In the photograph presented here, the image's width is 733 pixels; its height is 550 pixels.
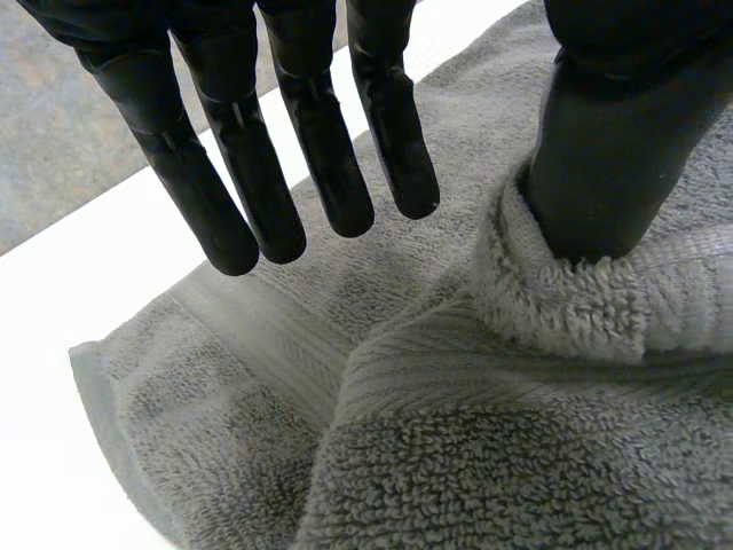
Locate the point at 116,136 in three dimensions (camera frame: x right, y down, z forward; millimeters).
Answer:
(-323, -182, 573)

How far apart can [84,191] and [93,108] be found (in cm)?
10.6

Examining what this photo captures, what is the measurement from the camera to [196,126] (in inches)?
23.96

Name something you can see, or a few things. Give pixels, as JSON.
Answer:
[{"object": "towel", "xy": [515, 435]}]

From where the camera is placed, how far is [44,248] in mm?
500

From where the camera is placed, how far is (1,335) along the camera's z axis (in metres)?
0.359

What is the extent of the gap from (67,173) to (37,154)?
0.036 meters

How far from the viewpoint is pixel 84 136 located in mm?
556

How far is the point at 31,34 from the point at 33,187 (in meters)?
0.172

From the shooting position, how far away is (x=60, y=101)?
0.531 metres

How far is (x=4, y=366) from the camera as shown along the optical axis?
327 millimetres

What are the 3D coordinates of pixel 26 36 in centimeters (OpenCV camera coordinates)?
(-37.8, -26.9, 49.5)

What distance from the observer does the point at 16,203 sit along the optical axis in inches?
21.60

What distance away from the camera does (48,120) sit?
1.748 ft

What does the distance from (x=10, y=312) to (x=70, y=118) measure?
27.5 centimetres
